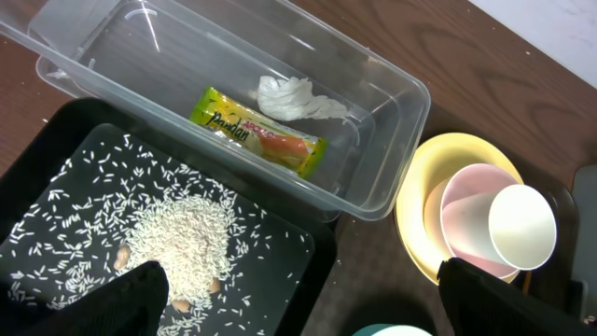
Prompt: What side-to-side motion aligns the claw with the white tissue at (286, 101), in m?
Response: 0.014 metres to the left

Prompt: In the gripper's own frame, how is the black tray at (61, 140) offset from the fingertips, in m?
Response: 0.214 metres to the left, 0.023 metres down and 0.180 metres forward

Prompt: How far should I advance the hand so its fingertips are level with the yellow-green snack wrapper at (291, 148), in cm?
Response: 21.6 centimetres

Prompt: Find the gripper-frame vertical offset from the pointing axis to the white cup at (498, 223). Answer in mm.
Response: 93 millimetres down

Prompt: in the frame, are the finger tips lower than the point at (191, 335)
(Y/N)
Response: N

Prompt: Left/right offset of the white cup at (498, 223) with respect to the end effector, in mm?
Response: 180 millimetres to the right

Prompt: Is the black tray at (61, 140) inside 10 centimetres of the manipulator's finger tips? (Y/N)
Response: N

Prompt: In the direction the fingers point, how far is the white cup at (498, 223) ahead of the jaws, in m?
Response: 0.154 metres

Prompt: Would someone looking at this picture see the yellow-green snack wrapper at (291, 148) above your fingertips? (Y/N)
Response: Y

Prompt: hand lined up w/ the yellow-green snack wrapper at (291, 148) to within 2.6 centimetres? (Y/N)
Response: N

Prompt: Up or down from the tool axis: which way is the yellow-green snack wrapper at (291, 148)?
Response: down

